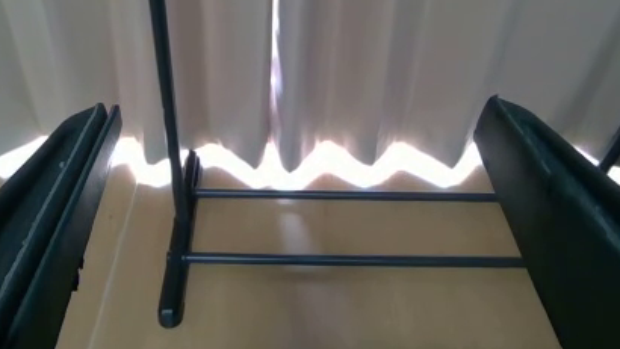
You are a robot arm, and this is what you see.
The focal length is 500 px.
<question>In the actual world, pixel x=108, y=74 is how far from pixel x=356, y=243?
A: 13.3 inches B: 43.9 inches C: 7.3 inches D: 24.1 inches</question>
<answer>D</answer>
<question>In the actual world, pixel x=372, y=319 is how far from pixel x=425, y=52?
A: 13.2 inches B: 20.2 inches</question>
<answer>B</answer>
<question>In the actual world, pixel x=496, y=299 is how far from pixel x=245, y=195?
A: 31.2 inches B: 20.6 inches</question>
<answer>B</answer>
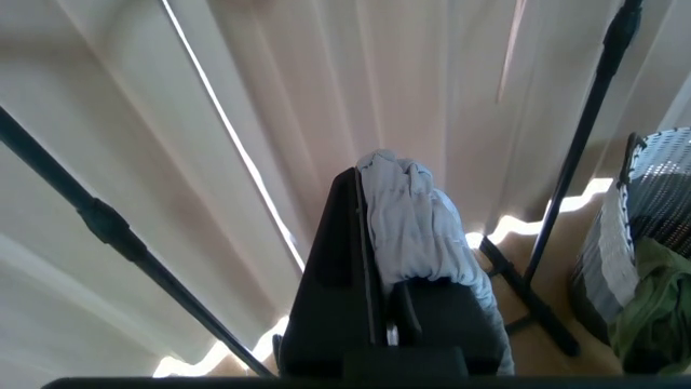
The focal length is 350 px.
<question>In the actual world, pixel x=583, y=22 is how far from pixel x=268, y=119?
A: 56.7 inches B: 26.6 inches</question>
<answer>B</answer>
<question>In the actual world, pixel x=593, y=157 is how far from pixel x=170, y=124?
A: 25.9 inches B: 46.9 inches C: 14.2 inches</question>
<answer>B</answer>
<question>In the actual world, pixel x=387, y=96 is how far from pixel x=294, y=134?
A: 4.3 inches B: 13.9 inches C: 7.7 inches</question>
<answer>C</answer>
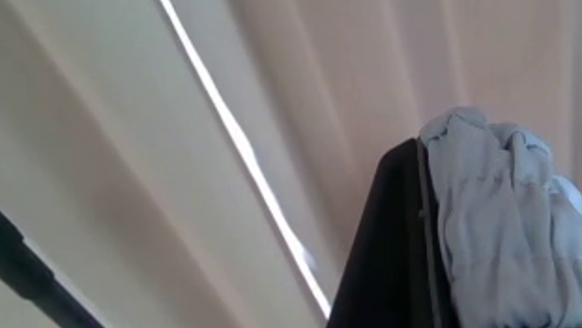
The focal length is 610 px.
<question>In the actual world, pixel x=334, y=222 is how far from pixel x=472, y=23?
A: 4.4 inches B: 12.5 inches C: 21.0 inches D: 7.4 inches</question>
<answer>B</answer>
<question>In the actual world, pixel x=161, y=141 is how far from pixel x=165, y=53?
A: 4.9 inches B: 8.5 inches C: 14.7 inches</question>
<answer>A</answer>
<question>In the actual world, pixel x=94, y=220 is how far from pixel x=72, y=102?
A: 11.6 inches B: 8.1 inches C: 5.7 inches D: 4.0 inches</question>
<answer>C</answer>
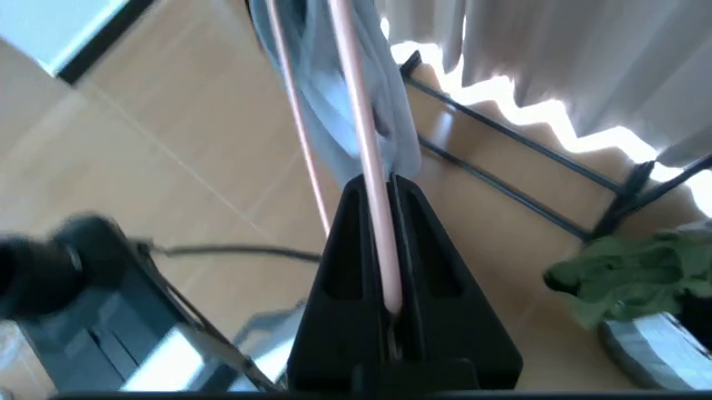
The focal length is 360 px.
<question>In the actual world, pixel x=678, y=246 is how far from pixel x=204, y=278?
A: 79.5 inches B: 26.8 inches C: 46.1 inches</question>
<answer>C</answer>
<question>In the actual world, pixel x=176, y=65 is how far from pixel x=58, y=91?
A: 5.6 inches B: 11.5 inches C: 2.8 inches D: 23.5 inches</question>
<answer>D</answer>
<question>In the actual world, pixel x=135, y=85 is how far from pixel x=151, y=245?
A: 48.0 inches B: 28.9 inches C: 10.5 inches D: 17.4 inches</question>
<answer>B</answer>
